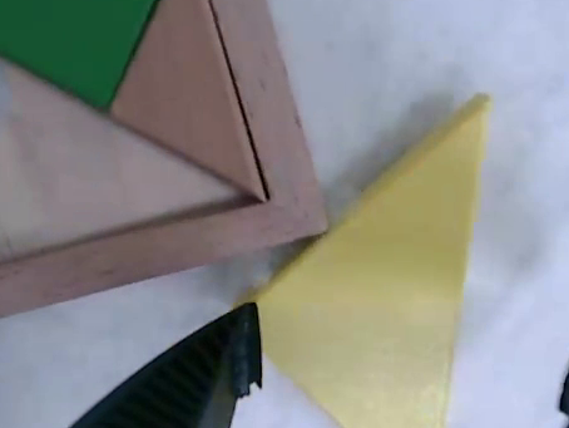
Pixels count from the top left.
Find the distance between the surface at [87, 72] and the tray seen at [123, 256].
3.9 cm
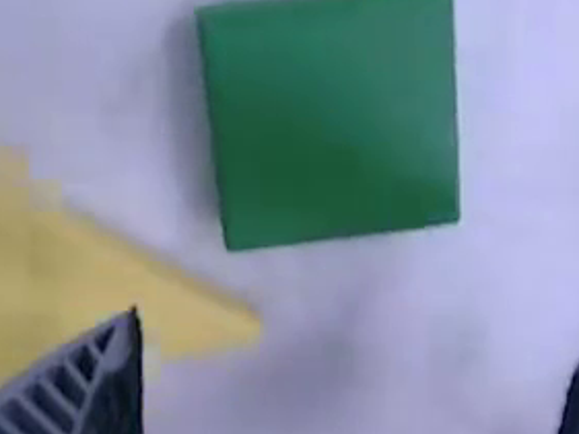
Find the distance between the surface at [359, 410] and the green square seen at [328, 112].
5.1 cm
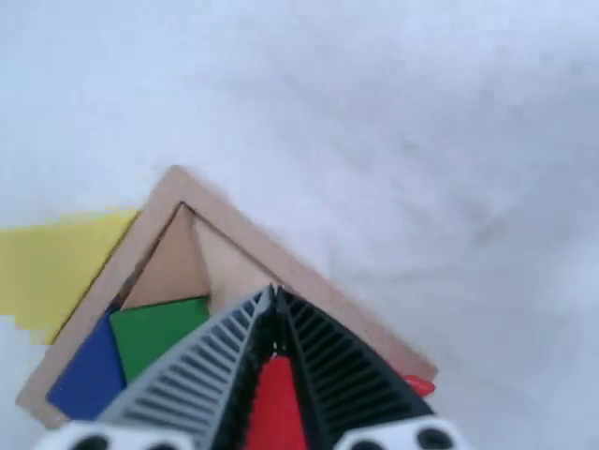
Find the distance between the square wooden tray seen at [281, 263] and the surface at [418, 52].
7.9 cm
